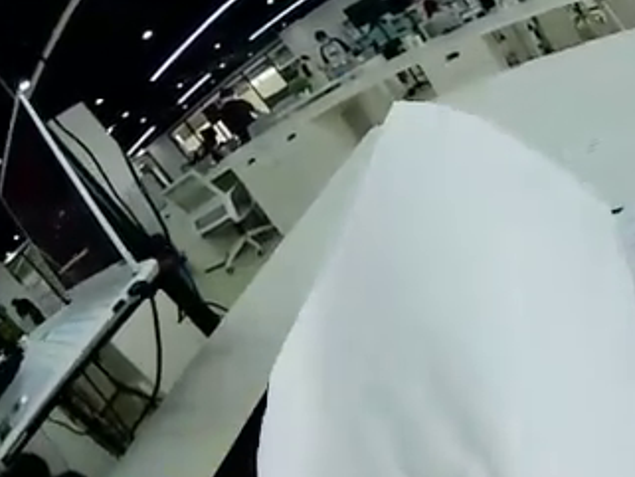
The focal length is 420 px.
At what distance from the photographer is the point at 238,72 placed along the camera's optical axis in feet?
18.076

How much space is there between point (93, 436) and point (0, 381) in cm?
116.3

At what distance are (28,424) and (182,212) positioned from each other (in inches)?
123.39

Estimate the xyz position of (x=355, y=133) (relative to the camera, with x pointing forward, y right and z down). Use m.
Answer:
(3.008, 0.288, -0.776)

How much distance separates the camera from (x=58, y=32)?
2.684 metres

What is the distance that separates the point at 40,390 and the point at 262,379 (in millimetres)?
222

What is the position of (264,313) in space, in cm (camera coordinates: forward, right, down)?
(48.6, -6.3, 8.9)

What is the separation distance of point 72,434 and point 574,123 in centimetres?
187.1

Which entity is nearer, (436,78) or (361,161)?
(361,161)

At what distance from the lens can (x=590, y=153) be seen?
1.184ft

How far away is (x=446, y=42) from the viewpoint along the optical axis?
7.475 ft

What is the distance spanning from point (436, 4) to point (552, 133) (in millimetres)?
4366

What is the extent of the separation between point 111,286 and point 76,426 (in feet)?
4.682

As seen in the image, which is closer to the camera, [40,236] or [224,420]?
[224,420]

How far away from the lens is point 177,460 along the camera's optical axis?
12.58 inches

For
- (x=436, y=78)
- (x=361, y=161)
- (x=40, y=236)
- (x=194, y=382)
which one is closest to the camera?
(x=194, y=382)

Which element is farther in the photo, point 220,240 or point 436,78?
point 220,240

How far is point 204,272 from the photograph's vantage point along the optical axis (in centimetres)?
350.5

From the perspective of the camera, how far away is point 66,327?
0.456m

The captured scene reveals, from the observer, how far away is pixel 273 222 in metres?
2.961

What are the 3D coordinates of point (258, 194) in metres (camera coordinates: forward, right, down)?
(2.897, -0.405, -0.309)

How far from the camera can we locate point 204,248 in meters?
3.327

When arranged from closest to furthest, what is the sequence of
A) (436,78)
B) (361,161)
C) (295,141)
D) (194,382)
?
(194,382), (361,161), (436,78), (295,141)
